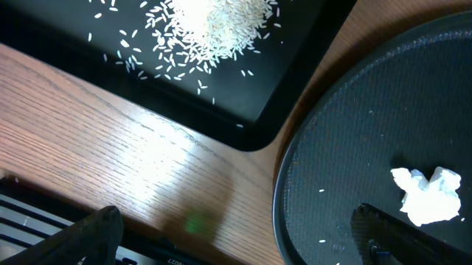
**Question:** In the direction the gripper is pointing, how far off is the shallow black tray at (46, 26)? Answer in a sentence.
**Answer:** The axial distance from the jaws to the shallow black tray at (46, 26) is 14.1 centimetres.

**Question:** How far does the TCP still need to travel forward to reach the level of the tissue? Answer in a sentence.
**Answer:** Only counting the approach direction, the tissue is forward of the fingertip plane by 12.1 centimetres.

**Question:** In the photo, does the shallow black tray at (46, 26) appear to the left of the hand? Reply YES or NO.
**Answer:** YES.

